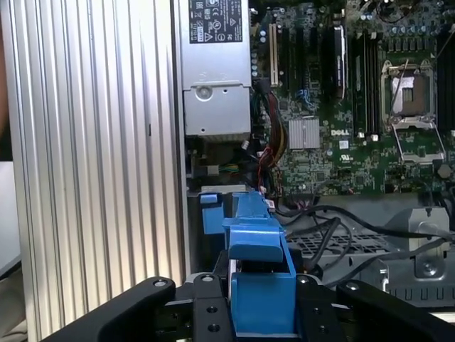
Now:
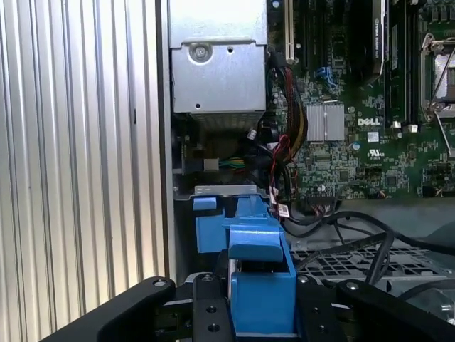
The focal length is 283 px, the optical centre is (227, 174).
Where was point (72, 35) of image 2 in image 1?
[98, 65]
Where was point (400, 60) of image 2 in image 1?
[362, 84]
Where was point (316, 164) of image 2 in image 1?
[298, 168]
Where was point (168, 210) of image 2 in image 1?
[183, 204]
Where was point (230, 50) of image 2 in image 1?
[225, 90]
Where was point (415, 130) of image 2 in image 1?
[376, 139]
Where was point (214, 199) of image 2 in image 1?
[215, 195]
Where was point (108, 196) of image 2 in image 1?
[129, 195]
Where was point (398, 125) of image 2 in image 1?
[362, 135]
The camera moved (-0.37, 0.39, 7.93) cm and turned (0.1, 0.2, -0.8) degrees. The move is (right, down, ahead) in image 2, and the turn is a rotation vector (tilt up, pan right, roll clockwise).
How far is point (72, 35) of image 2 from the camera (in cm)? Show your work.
Same point in image 1: (98, 65)
Lens distortion: small
With the camera's turn undone = (98, 65) rotated by (-0.1, -0.2, 0.8) degrees = (98, 64)
Shift in y = 64 - 35 = 29 px
Pixels from centre = 64 - 174 = -110 px
Depth = (focal length * move down - pixels from centre * move ahead) / shift = (283 * 0.39 - (-110) * 7.93) / 29 = (110.37 - (-872.3)) / 29 = 982.67 / 29 = 33.9 cm
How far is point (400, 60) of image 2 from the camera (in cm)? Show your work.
Same point in image 1: (362, 84)
Lens distortion: small
With the camera's turn undone = (362, 84) rotated by (-0.1, -0.2, 0.8) degrees = (362, 87)
Shift in x = 362 - 400 = -38 px
Pixels from centre = 362 - 227 = 135 px
Depth = (focal length * move right - pixels from centre * move ahead) / shift = (283 * (-0.37) - 135 * 7.93) / (-38) = (-104.71 - 1070.55) / (-38) = -1175.26 / (-38) = 30.9 cm
